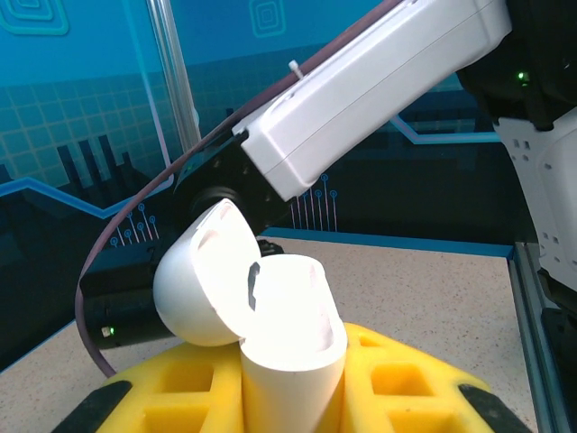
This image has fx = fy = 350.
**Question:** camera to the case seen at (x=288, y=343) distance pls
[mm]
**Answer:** 66

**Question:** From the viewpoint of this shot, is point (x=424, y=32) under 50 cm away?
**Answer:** yes

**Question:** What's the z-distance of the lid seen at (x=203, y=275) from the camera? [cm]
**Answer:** 6.0

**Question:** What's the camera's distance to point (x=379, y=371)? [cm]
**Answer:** 6.7

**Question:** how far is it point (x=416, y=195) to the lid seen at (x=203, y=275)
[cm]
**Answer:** 72.5

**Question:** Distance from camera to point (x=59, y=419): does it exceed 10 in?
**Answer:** yes

